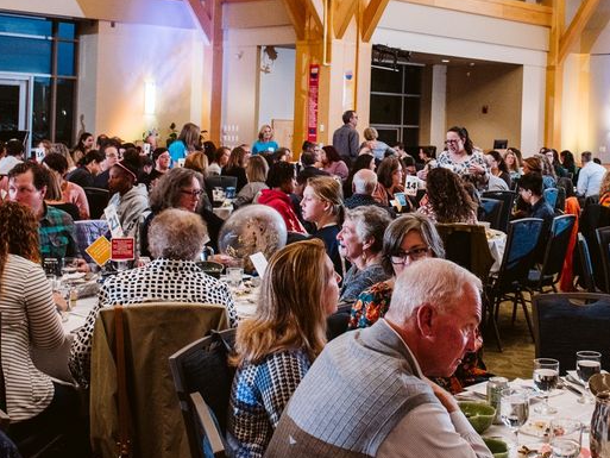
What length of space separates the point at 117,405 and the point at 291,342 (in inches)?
38.9

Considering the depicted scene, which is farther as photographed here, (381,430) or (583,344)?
(583,344)

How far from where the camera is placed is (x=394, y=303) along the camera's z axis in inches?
84.8

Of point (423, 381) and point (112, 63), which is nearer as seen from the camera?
point (423, 381)

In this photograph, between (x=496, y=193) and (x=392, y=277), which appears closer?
(x=392, y=277)

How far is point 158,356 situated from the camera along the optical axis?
3.23m

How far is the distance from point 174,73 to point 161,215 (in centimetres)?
1258

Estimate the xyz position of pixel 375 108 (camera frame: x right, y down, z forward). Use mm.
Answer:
(1371, -2344, 18282)

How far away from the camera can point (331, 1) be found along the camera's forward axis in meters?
12.9

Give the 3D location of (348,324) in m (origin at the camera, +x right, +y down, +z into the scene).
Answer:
(0.16, 0.33, 3.41)

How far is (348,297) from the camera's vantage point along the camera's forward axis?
370 cm

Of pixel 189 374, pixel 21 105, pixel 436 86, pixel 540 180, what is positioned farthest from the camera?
pixel 436 86

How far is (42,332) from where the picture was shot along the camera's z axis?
3491mm

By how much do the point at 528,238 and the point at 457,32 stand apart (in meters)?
9.28

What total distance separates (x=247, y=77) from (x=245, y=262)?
1056 cm

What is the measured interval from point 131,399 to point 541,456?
146 centimetres

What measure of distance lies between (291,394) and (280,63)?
13.2 m

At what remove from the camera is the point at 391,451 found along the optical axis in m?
1.97

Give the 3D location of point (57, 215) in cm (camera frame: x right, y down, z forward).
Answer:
(-135, -9, 547)

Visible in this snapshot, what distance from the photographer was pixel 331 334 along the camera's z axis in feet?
11.4

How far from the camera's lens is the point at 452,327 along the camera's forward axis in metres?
2.11

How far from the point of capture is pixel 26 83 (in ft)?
47.9

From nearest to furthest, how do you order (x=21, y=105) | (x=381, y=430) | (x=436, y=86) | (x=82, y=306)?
(x=381, y=430) → (x=82, y=306) → (x=21, y=105) → (x=436, y=86)
